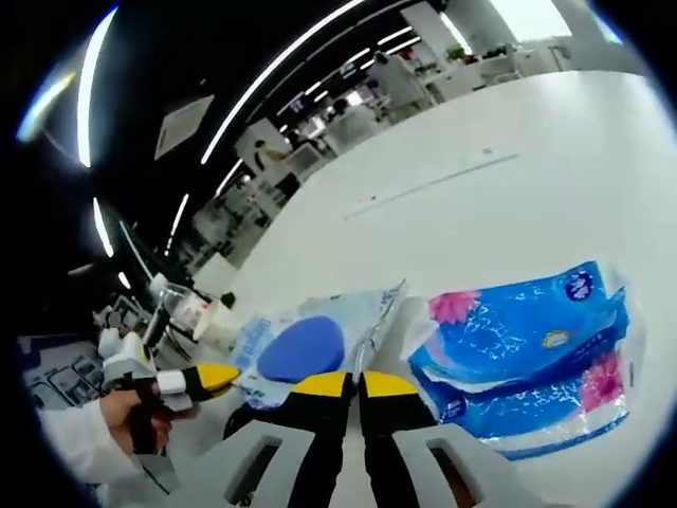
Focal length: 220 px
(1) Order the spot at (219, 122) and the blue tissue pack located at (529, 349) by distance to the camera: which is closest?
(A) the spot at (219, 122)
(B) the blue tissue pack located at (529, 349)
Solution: (B)
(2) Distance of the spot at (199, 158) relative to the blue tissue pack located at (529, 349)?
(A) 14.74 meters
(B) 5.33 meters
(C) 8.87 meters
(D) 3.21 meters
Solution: (B)
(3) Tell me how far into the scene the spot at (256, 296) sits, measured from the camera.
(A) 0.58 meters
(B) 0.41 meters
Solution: (B)
